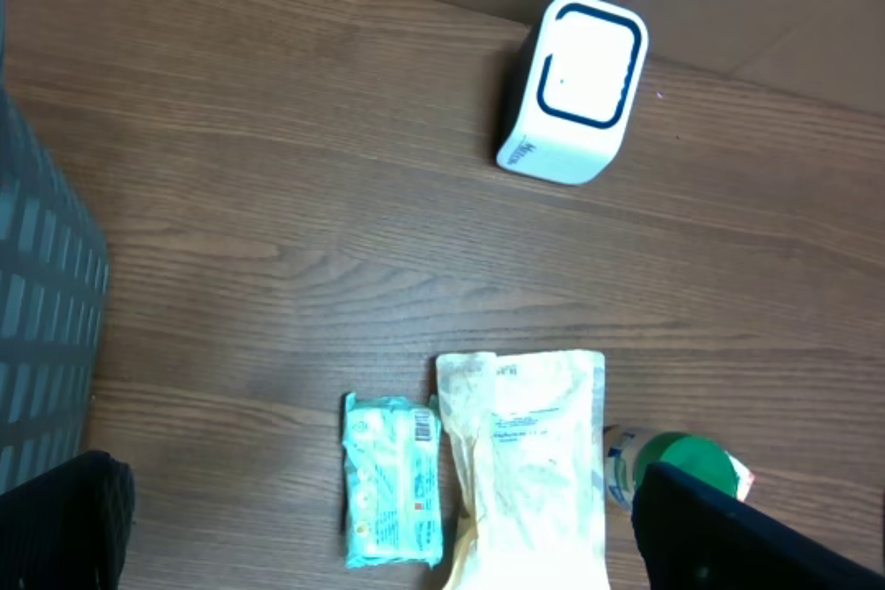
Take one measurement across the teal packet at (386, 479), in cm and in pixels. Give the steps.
Real span ≈ 6.7 cm
Opposite edges: (347, 480), (437, 479)
Span in the image = √((437 − 347)² + (480 − 479)²) = 90 px
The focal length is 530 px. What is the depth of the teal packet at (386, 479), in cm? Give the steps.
Distance from the camera = focal length × real span / span in the image = 530 × 6.7 / 90 = 39.5 cm
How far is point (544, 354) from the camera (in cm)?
43.5
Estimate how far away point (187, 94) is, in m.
0.436
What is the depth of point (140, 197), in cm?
41.8
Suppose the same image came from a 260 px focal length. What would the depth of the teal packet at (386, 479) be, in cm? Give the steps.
Distance from the camera = focal length × real span / span in the image = 260 × 6.7 / 90 = 19.4 cm
